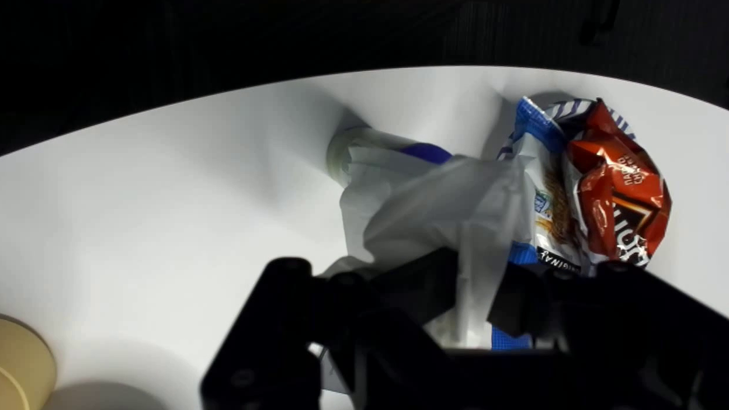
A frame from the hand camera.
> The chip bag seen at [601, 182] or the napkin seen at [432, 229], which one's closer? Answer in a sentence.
The napkin is nearer the lens.
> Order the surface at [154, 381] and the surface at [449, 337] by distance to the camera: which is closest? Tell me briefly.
Going with the surface at [449, 337].
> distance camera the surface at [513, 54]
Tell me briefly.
Maybe 49 inches.
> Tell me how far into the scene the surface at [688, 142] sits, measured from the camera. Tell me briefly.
Approximately 17 inches.
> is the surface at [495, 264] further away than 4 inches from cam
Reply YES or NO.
YES
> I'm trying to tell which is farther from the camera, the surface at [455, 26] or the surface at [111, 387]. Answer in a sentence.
The more distant is the surface at [455, 26].
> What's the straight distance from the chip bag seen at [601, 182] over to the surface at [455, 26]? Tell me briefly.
Somewhere around 40 inches.
